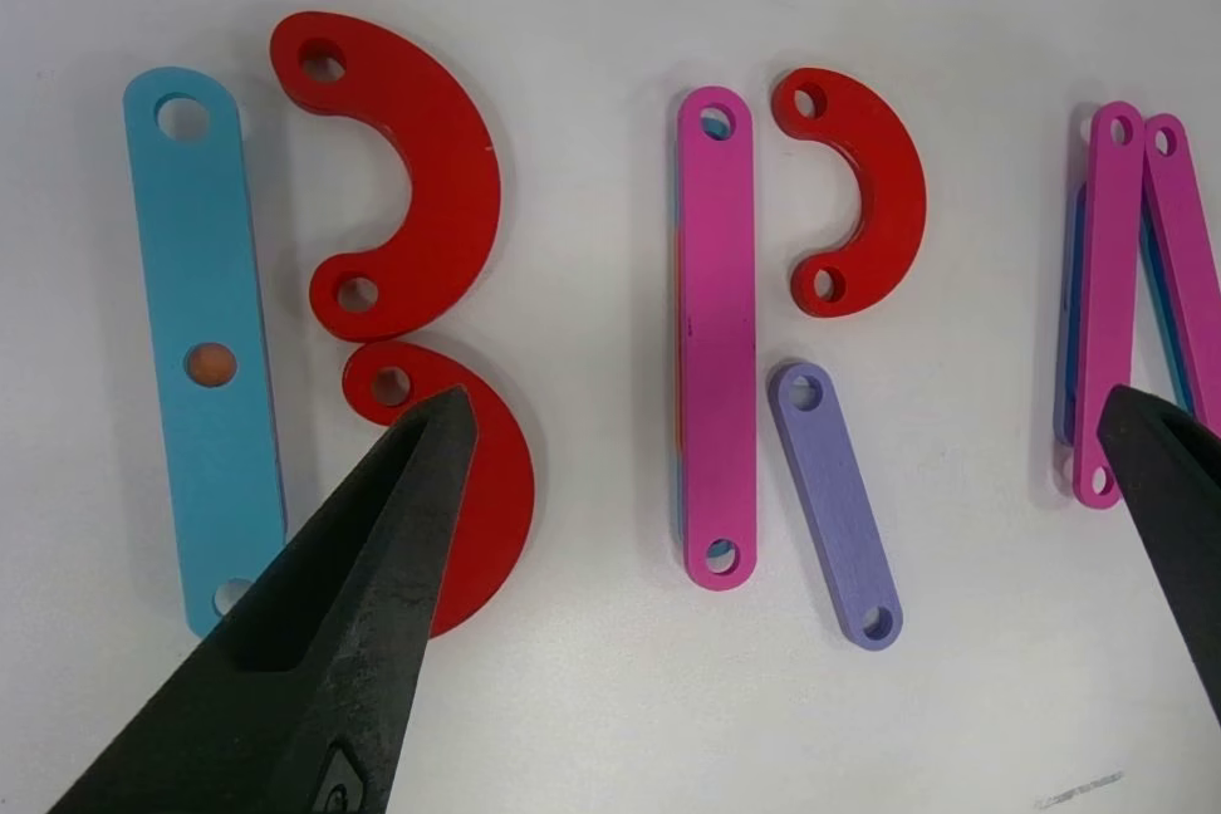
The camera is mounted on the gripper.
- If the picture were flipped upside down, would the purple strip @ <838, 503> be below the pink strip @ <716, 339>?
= no
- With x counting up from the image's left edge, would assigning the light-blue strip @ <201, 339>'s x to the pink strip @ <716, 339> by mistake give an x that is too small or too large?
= too small
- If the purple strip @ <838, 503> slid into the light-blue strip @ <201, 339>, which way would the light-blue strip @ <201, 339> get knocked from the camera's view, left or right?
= left
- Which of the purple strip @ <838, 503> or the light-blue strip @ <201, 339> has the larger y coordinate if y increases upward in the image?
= the light-blue strip
